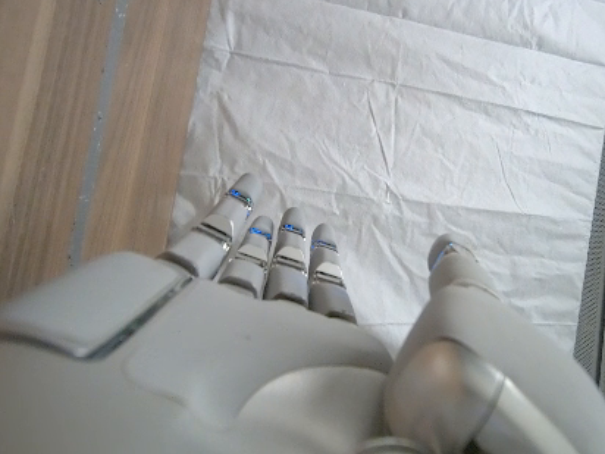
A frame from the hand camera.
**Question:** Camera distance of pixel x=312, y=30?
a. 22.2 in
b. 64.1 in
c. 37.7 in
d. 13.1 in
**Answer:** a

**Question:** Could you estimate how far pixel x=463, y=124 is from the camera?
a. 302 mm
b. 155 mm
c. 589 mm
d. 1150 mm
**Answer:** c

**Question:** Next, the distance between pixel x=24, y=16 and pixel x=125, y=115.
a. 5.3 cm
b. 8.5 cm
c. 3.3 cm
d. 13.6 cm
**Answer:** d

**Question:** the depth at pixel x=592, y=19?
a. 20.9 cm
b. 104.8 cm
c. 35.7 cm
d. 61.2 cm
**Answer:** d

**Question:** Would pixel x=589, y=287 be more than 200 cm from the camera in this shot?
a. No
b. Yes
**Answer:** a

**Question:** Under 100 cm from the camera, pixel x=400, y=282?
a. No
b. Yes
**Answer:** b

